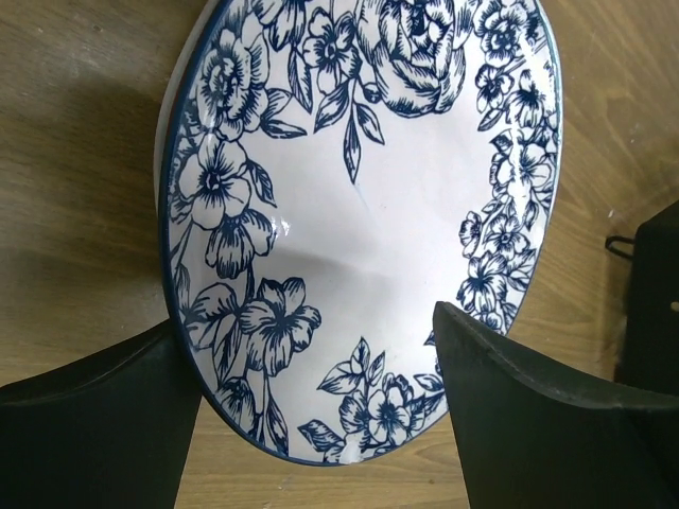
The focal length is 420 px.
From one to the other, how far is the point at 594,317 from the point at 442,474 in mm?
193

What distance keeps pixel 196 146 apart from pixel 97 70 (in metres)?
0.067

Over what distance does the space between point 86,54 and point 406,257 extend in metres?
0.145

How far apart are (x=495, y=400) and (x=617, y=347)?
40.4 centimetres

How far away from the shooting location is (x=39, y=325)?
0.509ft

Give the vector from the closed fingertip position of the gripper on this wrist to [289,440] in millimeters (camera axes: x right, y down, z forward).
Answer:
(-14, 50, 7)

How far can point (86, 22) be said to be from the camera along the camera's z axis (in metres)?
0.136

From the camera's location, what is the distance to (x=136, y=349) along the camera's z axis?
0.323 ft

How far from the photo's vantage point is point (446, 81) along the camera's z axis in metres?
0.173

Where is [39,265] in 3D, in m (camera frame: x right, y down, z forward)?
(-0.110, 0.002, 0.150)

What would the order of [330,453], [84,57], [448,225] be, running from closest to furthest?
1. [84,57]
2. [330,453]
3. [448,225]

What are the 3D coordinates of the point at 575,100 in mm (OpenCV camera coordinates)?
(153, -104, 269)

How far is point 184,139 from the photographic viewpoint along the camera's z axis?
4.09 inches

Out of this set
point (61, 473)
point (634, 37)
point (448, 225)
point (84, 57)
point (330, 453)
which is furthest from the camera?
point (634, 37)

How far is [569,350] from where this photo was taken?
0.363 meters

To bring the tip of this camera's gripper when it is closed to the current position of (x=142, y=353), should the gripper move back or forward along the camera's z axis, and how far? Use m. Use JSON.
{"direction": "back", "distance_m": 0.052}

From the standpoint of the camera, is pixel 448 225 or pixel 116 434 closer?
pixel 116 434

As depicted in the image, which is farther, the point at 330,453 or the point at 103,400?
the point at 330,453

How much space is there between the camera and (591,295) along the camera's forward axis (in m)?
0.354

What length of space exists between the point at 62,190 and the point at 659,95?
0.397 meters

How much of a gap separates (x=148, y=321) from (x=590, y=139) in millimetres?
302

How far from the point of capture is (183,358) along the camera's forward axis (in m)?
0.120

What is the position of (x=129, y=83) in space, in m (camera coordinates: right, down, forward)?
(-0.076, -0.063, 0.147)

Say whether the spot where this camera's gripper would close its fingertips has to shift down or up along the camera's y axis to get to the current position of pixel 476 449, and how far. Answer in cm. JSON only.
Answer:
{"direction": "down", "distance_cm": 3.0}

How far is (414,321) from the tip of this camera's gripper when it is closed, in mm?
65

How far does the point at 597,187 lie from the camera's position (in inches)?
12.25

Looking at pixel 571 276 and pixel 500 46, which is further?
pixel 571 276
